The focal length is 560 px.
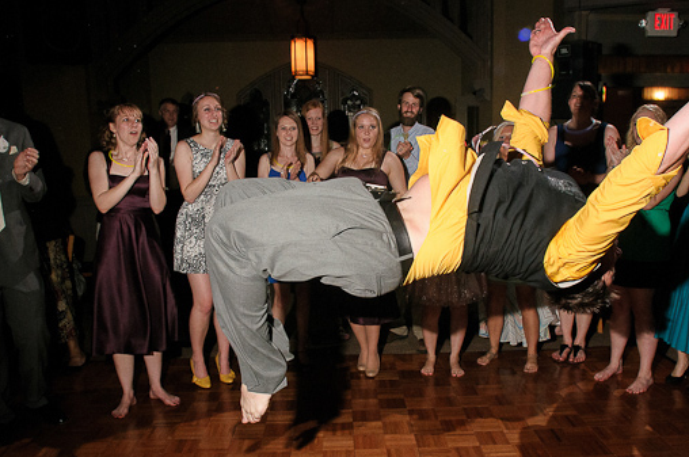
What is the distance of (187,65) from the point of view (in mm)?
8512

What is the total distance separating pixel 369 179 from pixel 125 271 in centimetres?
147

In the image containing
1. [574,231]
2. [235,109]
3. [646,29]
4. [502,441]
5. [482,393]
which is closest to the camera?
[574,231]

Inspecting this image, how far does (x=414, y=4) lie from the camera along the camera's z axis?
6453mm

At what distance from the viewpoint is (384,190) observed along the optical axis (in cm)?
192

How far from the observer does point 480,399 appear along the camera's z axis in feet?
10.3

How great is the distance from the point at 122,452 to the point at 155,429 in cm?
23

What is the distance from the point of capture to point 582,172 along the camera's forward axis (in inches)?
139

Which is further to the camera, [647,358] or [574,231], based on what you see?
[647,358]

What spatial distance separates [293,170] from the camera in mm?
3659

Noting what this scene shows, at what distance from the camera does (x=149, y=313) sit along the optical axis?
3072mm

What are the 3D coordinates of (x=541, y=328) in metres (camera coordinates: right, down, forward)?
(1.39, 0.71, 3.88)

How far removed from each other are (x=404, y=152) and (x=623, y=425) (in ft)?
7.10

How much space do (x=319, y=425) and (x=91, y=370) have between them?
68.6 inches

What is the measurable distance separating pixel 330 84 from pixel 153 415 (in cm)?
639

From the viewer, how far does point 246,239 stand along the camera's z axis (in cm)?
163

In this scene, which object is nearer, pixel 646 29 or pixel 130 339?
pixel 130 339

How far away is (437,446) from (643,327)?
5.00 feet

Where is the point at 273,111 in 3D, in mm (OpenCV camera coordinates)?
(-1064, -1742, 8653)

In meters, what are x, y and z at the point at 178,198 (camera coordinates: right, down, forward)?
(-1.58, -0.28, 5.46)

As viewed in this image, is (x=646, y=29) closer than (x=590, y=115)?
No

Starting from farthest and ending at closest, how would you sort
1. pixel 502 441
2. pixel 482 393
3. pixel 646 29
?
pixel 646 29, pixel 482 393, pixel 502 441

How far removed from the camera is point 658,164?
56.6 inches
